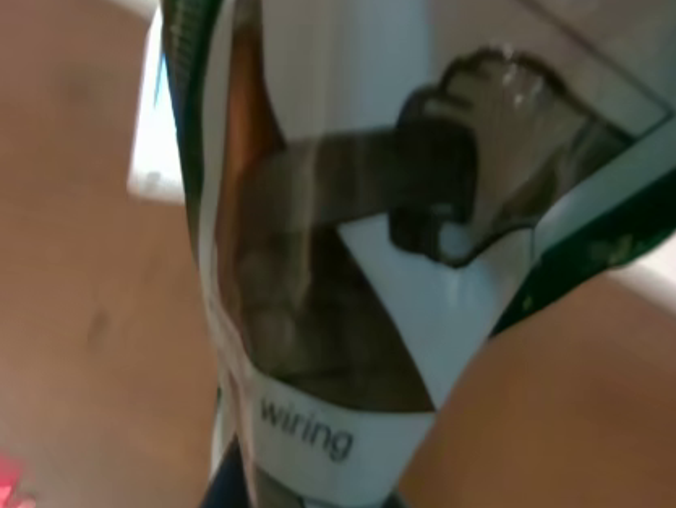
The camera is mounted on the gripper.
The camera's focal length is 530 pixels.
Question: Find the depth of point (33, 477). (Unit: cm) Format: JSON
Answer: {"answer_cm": 34.1}

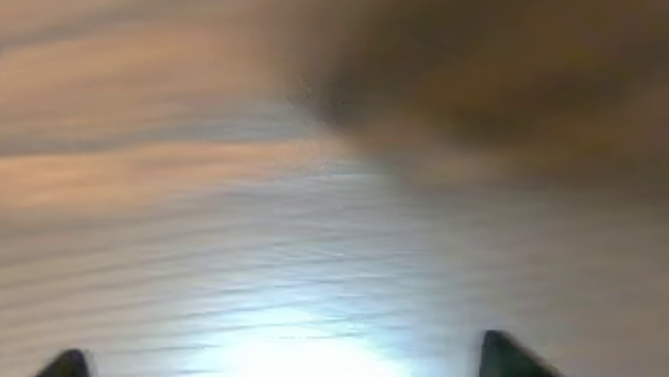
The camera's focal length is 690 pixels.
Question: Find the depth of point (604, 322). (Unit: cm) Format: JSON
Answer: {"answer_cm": 15.0}

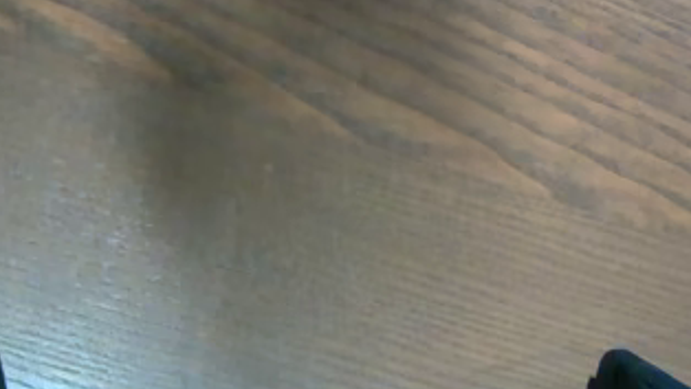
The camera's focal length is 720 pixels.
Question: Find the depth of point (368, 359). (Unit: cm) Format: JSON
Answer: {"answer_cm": 28.0}

